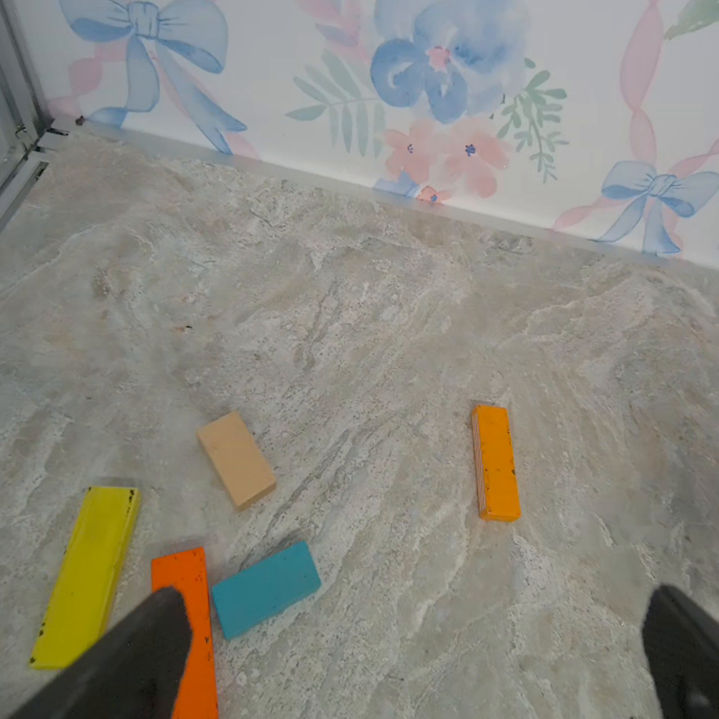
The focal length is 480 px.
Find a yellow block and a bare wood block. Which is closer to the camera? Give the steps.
Yellow block: pixel (93, 558), depth ≈ 27.5 cm
Bare wood block: pixel (227, 439), depth ≈ 33.0 cm
Depths: 27.5 < 33.0
Answer: yellow block
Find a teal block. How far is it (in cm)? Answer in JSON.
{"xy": [251, 597], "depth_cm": 28.5}
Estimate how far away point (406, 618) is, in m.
0.313
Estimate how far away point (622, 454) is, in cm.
43.3
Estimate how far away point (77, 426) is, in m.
0.323
